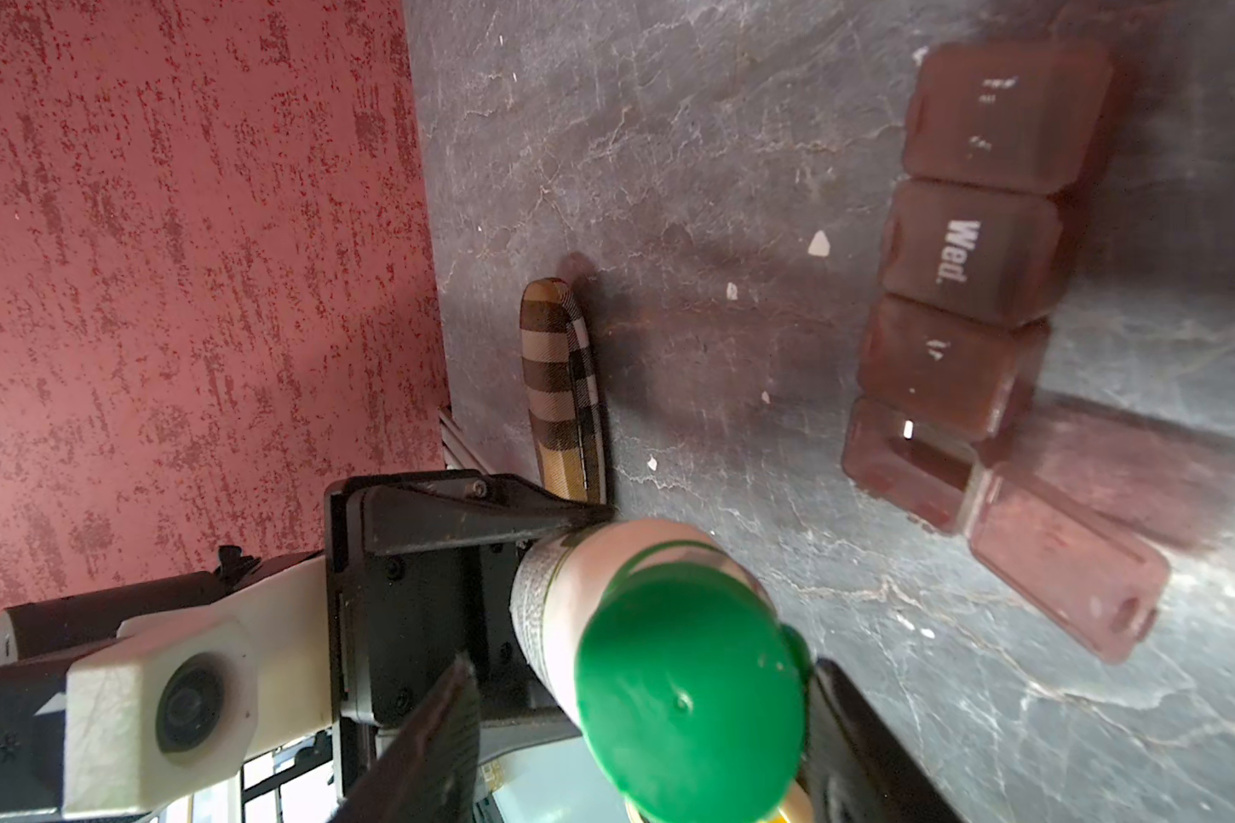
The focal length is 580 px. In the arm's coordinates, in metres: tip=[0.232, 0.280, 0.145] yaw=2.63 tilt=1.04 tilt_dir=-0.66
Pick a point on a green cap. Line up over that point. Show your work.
Green cap: at (690, 687)
Where the gripper would land: (987, 508)
Gap right in the image ≈ 0.013 m, ignoring height (the point only appears left of the landing spot because of the viewpoint)
Gap up in the image ≈ 0.013 m, ignoring height (the point only appears below the landing spot because of the viewpoint)
Image right, in the arm's axes = (cos(yaw), sin(yaw)) = (cos(2.63), sin(2.63)) = (-0.872, 0.490)
Image up, in the arm's axes = (-sin(yaw), cos(yaw)) = (-0.490, -0.872)
Move = gap right × image right + gap up × image up = 0.013 × (-0.872, 0.490) + 0.013 × (-0.490, -0.872) = (-0.018, -0.005) m
Target = tip + move = (0.232, 0.280) + (-0.018, -0.005) = (0.214, 0.275) m
Length of the move = √((-0.018)² + (-0.005)²) = 0.019 m
Already lined up (within 0.02 m)? 0.019 < 0.02, so yes
